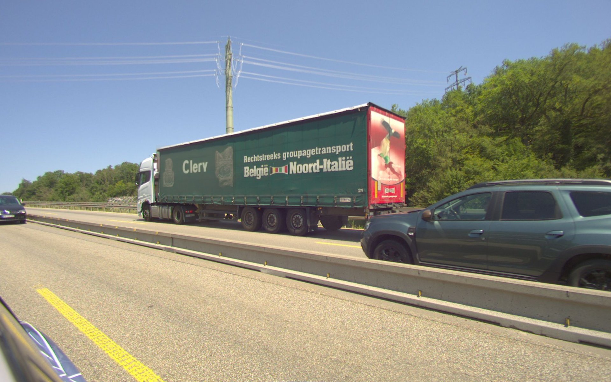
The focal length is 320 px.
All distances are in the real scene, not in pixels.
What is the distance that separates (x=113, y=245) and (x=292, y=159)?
21.0 feet

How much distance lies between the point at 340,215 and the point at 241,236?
152 inches

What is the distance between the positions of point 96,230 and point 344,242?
9636mm

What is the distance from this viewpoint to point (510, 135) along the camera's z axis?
60.3 metres

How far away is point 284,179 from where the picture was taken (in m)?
11.5

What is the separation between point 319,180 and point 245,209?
15.3 feet

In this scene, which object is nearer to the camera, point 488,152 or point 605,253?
point 605,253

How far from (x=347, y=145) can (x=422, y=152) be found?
7.38ft

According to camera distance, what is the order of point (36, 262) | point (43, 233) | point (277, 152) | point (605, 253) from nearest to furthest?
1. point (605, 253)
2. point (36, 262)
3. point (277, 152)
4. point (43, 233)

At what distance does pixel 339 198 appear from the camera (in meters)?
9.88

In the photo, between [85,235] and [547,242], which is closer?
[547,242]

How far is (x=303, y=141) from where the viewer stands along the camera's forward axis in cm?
1089

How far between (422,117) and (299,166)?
13.7 ft

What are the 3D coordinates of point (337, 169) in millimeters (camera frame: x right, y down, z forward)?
(1162, -619, 10016)

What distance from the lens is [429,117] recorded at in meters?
10.2

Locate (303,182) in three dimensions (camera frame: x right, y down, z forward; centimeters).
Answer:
(9, -23, 1087)

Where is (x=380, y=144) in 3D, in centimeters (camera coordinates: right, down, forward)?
(226, -125, 898)

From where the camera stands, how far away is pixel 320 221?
1058 centimetres

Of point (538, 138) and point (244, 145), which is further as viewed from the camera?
point (538, 138)

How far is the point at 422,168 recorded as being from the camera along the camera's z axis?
9635 millimetres

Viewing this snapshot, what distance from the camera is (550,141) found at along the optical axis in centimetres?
4794

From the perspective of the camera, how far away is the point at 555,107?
153ft

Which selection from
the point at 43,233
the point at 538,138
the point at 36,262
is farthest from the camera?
the point at 538,138
